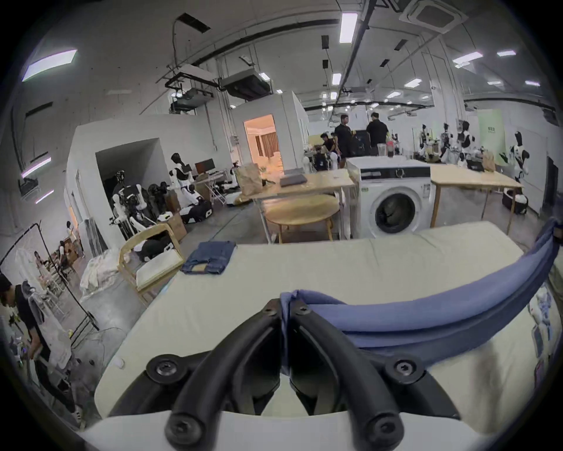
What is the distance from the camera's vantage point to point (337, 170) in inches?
60.40

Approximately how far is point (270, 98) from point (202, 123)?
2566 millimetres

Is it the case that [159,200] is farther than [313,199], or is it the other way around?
[159,200]

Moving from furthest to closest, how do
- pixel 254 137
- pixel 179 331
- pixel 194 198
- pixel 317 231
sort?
pixel 254 137
pixel 194 198
pixel 317 231
pixel 179 331

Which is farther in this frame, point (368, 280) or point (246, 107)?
point (246, 107)

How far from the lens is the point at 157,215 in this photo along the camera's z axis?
12.083 ft

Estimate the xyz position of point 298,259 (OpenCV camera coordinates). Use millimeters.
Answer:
(74, 148, 736)

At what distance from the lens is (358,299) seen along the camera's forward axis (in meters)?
0.47

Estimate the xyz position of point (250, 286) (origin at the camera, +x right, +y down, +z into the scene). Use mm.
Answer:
(-124, 238, 629)

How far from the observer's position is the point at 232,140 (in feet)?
17.40

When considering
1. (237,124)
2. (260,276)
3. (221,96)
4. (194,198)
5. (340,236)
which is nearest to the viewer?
(260,276)

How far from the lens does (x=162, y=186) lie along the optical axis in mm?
3322

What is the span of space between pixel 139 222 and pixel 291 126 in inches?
208.01

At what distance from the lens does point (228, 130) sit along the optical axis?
508.7cm

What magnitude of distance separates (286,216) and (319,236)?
54.9 centimetres

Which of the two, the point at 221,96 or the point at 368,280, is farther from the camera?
the point at 221,96

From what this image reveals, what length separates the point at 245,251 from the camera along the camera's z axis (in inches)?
34.33

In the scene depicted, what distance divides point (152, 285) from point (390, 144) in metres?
2.34

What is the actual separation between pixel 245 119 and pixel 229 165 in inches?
72.97

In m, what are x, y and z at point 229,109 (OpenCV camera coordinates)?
(-1.925, -4.243, 4.977)

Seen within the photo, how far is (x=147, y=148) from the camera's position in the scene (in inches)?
137.13

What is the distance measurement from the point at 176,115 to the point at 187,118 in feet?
1.51

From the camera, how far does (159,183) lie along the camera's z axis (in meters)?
3.94
